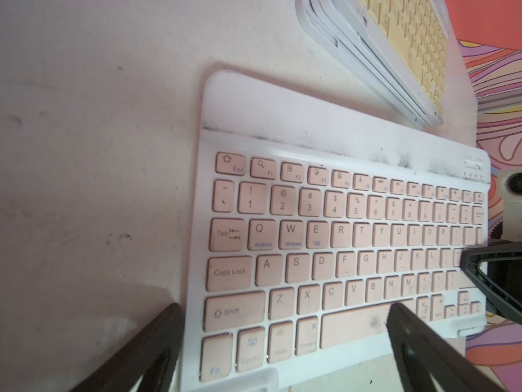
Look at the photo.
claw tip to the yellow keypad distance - 24 centimetres
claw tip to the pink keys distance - 6 centimetres
